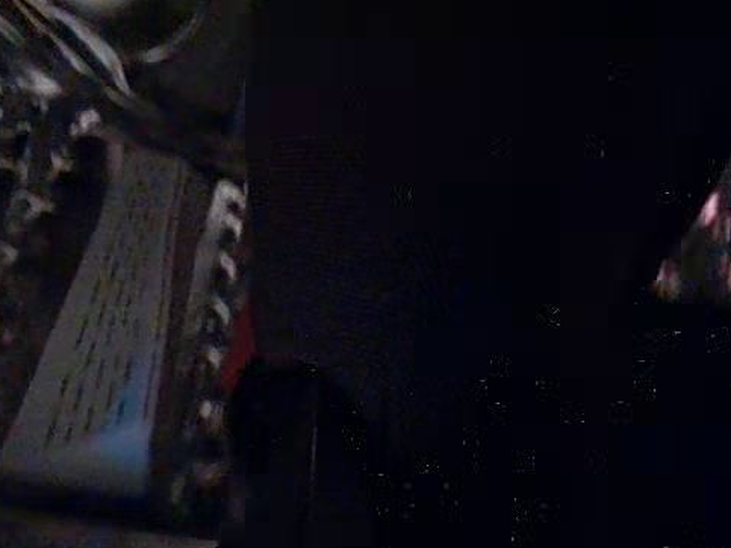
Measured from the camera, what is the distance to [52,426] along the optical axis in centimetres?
29.4

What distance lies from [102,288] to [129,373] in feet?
0.186

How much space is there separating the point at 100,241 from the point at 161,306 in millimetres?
58

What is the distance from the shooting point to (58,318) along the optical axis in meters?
0.327

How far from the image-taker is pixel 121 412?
305 mm

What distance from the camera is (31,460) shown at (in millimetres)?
282

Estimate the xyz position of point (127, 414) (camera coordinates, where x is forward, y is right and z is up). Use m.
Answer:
(0.306, -0.124, -0.073)

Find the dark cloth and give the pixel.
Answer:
[518,242]

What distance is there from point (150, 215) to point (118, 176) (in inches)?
1.44

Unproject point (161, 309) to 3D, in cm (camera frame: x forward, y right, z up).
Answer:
(34.1, -11.8, -2.1)

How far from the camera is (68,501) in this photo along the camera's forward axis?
0.904 feet

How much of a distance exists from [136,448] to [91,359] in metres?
0.057

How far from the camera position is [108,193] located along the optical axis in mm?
373

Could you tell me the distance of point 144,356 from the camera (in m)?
0.324

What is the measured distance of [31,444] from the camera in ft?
0.942
